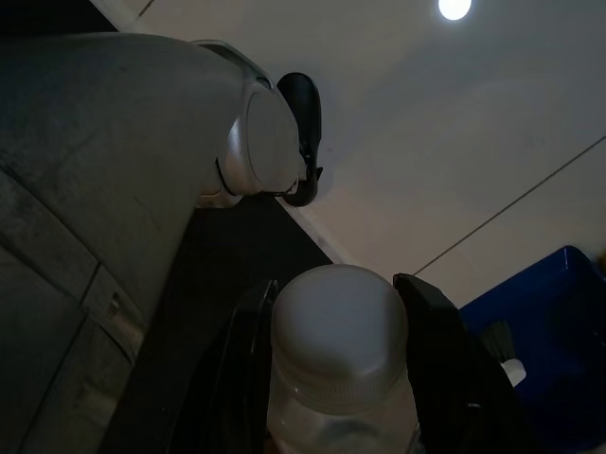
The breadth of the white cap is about 3.3 centimeters.
